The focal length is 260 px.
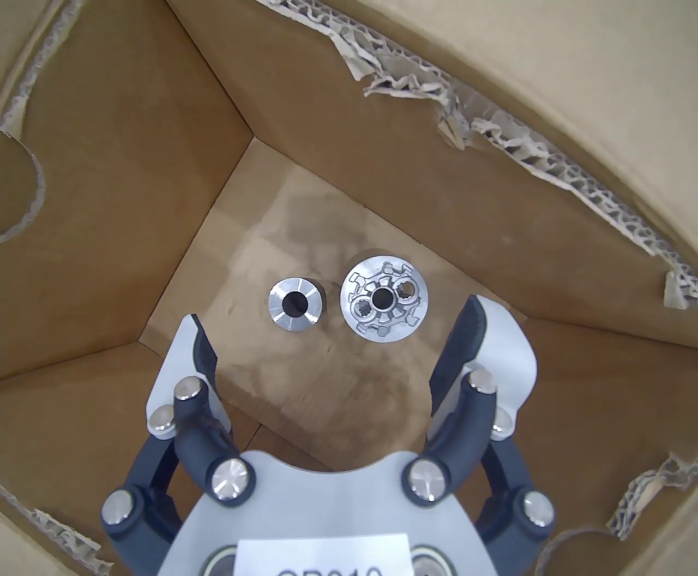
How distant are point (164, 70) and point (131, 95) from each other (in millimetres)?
21

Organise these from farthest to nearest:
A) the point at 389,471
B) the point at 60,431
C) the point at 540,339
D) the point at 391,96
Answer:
the point at 540,339 > the point at 60,431 > the point at 391,96 > the point at 389,471

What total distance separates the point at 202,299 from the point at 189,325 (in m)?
0.148

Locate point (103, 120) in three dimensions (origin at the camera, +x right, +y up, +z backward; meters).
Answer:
(-0.112, 0.080, -0.116)

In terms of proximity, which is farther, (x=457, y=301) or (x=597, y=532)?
(x=457, y=301)

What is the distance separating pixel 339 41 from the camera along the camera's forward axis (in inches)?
3.02

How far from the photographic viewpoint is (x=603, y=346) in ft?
0.478

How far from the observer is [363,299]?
0.173m

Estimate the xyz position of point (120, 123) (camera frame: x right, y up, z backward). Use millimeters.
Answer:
(-110, 83, -124)

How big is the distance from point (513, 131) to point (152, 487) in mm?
144

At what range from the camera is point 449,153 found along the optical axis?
0.096 meters

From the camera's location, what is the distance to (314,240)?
225 mm

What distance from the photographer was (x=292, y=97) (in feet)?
0.401

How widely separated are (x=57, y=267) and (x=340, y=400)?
0.708 ft

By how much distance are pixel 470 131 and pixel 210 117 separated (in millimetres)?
167

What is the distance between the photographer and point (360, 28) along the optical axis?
0.244 feet

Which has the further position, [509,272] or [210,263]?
[210,263]

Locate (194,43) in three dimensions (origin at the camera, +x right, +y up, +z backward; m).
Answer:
(-0.076, 0.128, -0.127)

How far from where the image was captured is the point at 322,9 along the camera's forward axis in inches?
2.91

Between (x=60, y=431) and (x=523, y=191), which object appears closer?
(x=523, y=191)

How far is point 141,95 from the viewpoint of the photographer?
12.3 cm

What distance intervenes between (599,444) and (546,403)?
0.042m

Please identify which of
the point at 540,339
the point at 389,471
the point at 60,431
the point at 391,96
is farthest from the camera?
the point at 540,339
